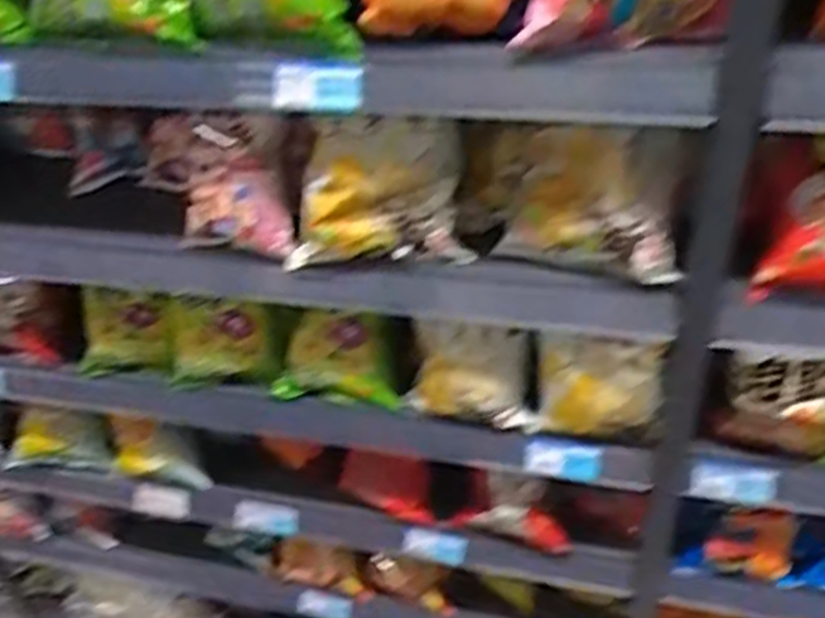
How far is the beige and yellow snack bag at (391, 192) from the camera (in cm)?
78.5
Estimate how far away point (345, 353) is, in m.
0.954
